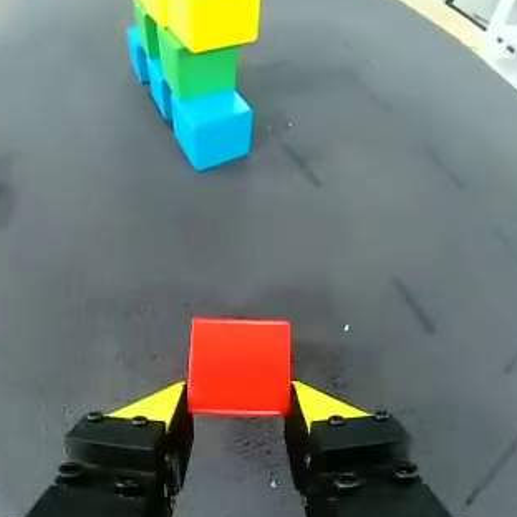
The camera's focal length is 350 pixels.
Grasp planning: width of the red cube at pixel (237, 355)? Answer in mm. 30 mm
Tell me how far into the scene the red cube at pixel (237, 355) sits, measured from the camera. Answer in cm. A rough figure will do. 10 cm
